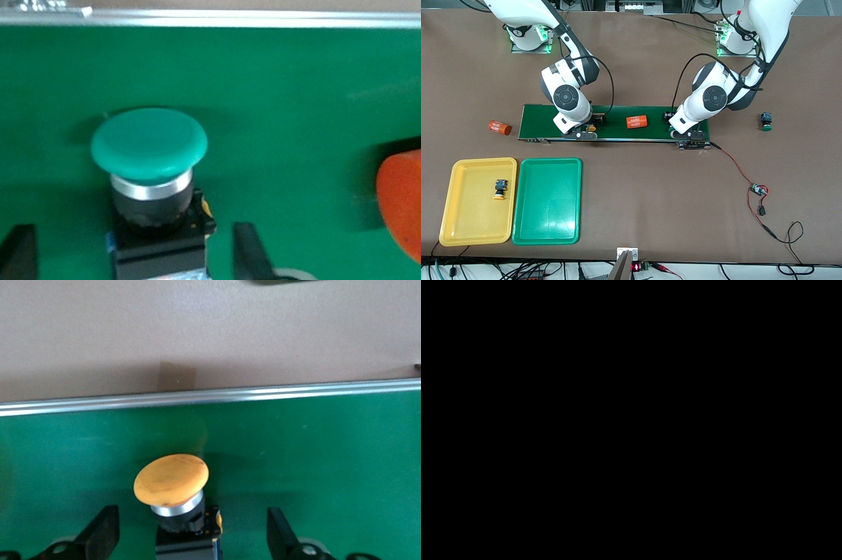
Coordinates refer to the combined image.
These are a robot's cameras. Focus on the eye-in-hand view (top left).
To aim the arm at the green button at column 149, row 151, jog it 0.6 centimeters to the right and 3.8 centimeters up.
